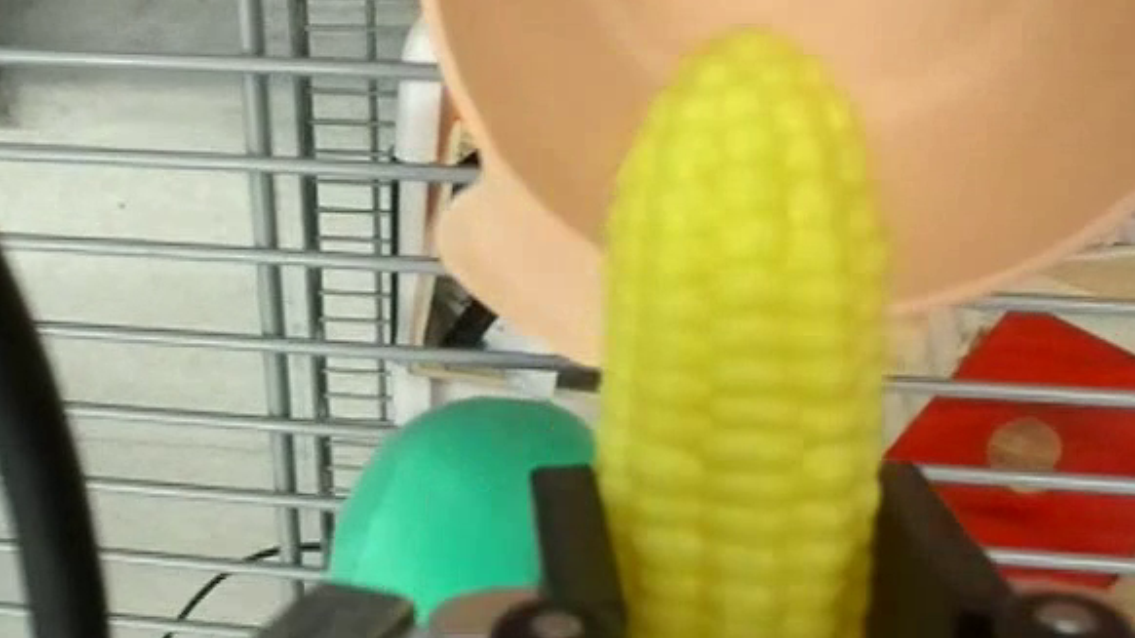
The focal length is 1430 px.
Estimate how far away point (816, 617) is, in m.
0.153
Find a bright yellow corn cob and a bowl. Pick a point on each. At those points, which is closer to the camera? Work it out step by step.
Bright yellow corn cob: at (742, 398), depth ≈ 14.8 cm
Bowl: at (997, 43), depth ≈ 24.3 cm
Compare the depths: 14.8 < 24.3
Closer to the camera: bright yellow corn cob
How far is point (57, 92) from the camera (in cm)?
107.5
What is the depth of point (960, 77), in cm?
24.7
